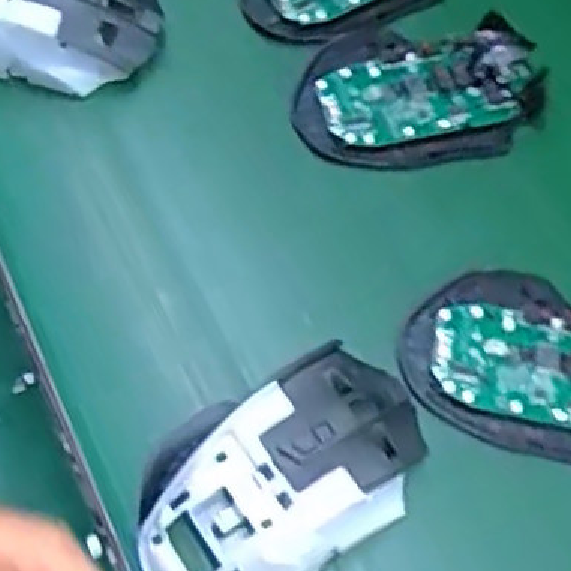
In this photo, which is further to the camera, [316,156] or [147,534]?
[316,156]

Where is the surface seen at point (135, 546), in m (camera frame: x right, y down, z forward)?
(-0.056, 0.097, 0.386)

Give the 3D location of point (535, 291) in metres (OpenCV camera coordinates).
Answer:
(0.104, 0.002, 0.433)

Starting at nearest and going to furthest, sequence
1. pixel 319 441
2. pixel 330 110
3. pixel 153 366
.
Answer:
pixel 319 441 → pixel 153 366 → pixel 330 110

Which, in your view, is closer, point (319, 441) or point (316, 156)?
point (319, 441)

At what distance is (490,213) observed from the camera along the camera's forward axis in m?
0.454

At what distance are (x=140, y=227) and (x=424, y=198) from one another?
127mm

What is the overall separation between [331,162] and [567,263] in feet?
0.375

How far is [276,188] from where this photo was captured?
0.453 m

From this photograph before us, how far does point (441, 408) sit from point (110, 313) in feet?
0.468

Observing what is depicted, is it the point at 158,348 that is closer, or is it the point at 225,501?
the point at 225,501

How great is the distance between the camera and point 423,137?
46.2 centimetres

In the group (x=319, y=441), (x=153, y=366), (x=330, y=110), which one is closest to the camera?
(x=319, y=441)

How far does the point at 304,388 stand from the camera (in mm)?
387

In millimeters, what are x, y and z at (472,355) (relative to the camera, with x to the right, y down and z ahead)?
(76, 28, 419)

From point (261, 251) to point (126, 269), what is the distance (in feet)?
0.193

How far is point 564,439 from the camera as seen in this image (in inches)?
16.21

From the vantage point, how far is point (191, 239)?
1.452 feet

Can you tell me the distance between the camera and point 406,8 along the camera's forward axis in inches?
19.32

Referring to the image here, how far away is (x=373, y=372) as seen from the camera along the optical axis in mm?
408

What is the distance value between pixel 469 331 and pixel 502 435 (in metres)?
0.043

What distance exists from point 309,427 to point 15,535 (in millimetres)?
134

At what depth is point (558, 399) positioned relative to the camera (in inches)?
16.38
